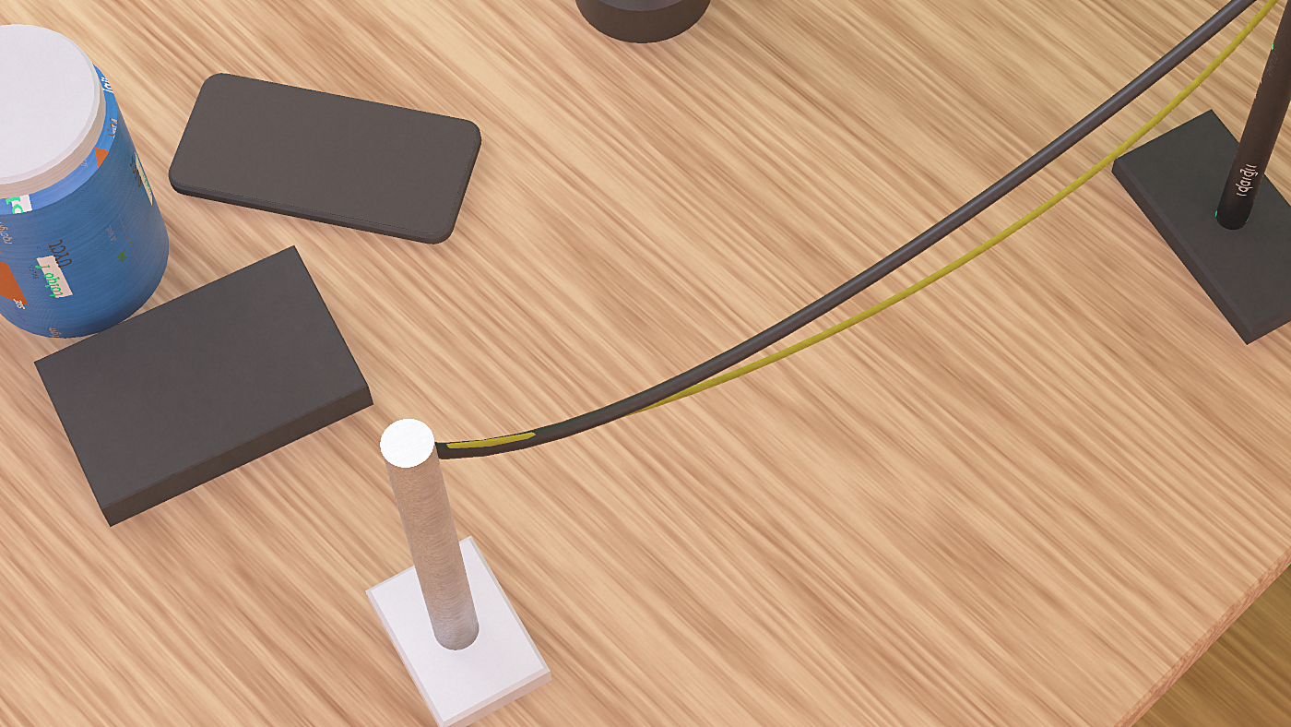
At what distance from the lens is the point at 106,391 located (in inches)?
43.83

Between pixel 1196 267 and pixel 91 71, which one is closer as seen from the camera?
pixel 91 71

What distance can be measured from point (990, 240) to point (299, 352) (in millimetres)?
319

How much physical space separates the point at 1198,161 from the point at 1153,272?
5.8 centimetres

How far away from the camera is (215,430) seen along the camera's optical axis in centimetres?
110.2

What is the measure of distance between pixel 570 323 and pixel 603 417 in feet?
0.619

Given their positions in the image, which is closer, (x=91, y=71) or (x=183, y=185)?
(x=91, y=71)

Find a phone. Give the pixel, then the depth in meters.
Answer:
(326,158), 1.182 meters

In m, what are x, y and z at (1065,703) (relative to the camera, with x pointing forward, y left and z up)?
(1.052, -0.179, -0.145)

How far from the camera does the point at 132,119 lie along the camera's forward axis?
120.6 cm

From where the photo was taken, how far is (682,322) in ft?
3.753

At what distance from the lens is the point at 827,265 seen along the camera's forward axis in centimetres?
115.6

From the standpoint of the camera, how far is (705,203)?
1.174m

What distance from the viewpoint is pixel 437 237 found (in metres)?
1.161

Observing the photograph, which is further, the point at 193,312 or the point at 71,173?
the point at 193,312

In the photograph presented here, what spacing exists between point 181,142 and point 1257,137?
504 mm

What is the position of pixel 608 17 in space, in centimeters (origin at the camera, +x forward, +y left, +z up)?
(120.0, 1.8, 16.9)

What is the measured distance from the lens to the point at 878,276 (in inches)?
38.88
